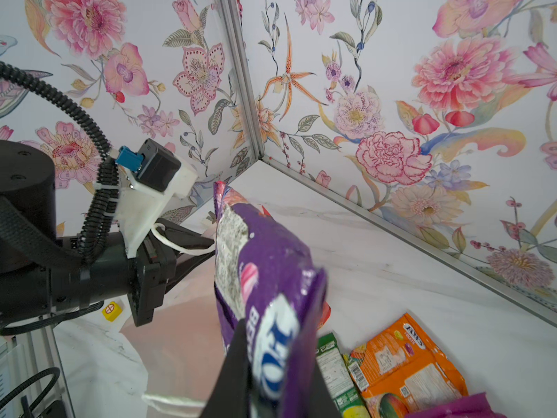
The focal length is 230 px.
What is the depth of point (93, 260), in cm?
18.7
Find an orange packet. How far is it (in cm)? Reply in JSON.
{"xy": [407, 378], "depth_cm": 38.4}
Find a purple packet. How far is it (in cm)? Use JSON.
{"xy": [281, 312], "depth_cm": 5.8}
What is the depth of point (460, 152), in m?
0.425
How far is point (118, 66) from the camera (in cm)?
47.7
